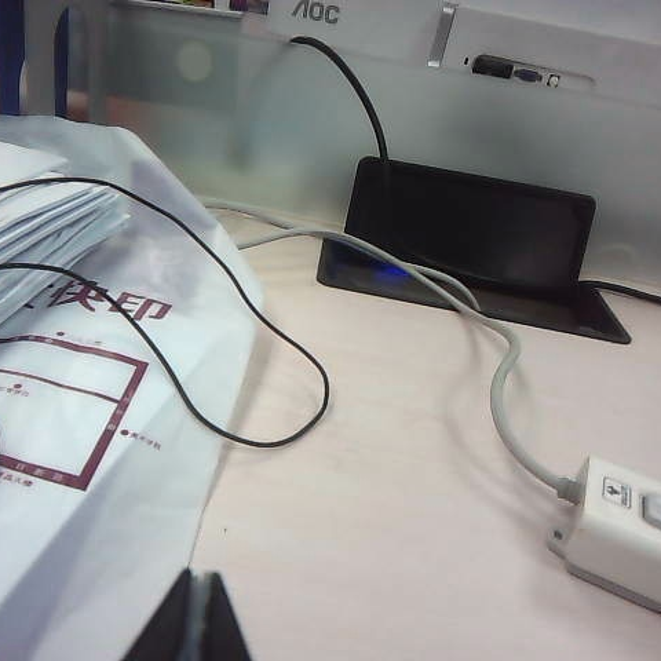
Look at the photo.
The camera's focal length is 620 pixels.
Which side of the fingers is the button at (657, 510) on, and how far over? Round it. 7 in right, roughly.
What is the separation between the fingertips and the off-white power strip? Round it. I'd put it at 10 in.
In the direction the gripper is pointing, how far off is the button at (657, 510)? Round it. Around 6 in to go.
